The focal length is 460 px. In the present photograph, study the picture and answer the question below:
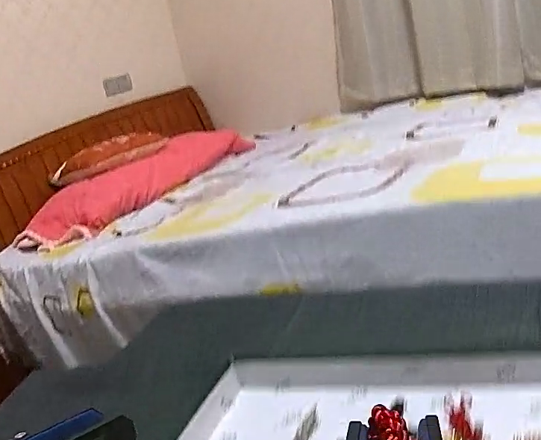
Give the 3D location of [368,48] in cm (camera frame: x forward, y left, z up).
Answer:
(183.4, -37.2, 74.0)

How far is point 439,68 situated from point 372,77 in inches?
11.50

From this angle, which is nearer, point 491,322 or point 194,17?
point 491,322

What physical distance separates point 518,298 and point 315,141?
109.5 cm

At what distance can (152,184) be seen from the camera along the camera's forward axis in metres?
1.466

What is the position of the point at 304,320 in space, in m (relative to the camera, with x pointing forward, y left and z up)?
(0.544, -0.041, -0.120)

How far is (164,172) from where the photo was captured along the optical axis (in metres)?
1.537

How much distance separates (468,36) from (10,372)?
1.943 metres

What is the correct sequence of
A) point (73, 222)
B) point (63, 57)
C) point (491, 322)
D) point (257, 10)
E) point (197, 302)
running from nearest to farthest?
point (491, 322) → point (197, 302) → point (73, 222) → point (63, 57) → point (257, 10)

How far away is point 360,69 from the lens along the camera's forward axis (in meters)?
1.898

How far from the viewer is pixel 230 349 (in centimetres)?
52.4

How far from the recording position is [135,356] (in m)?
0.585

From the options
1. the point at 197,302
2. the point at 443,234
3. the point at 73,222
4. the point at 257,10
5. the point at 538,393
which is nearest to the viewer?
the point at 538,393

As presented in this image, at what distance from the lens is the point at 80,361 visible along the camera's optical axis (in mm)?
1074

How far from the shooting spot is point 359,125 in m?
1.607

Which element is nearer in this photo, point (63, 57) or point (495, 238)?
point (495, 238)

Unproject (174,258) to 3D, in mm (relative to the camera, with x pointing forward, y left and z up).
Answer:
(797, 169, -62)

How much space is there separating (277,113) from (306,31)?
0.430 metres

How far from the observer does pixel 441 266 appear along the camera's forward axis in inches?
20.64

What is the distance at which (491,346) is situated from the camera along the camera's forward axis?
1.202ft

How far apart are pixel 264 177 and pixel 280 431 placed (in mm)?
839

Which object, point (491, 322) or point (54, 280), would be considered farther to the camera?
point (54, 280)

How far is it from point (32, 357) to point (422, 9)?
6.034ft
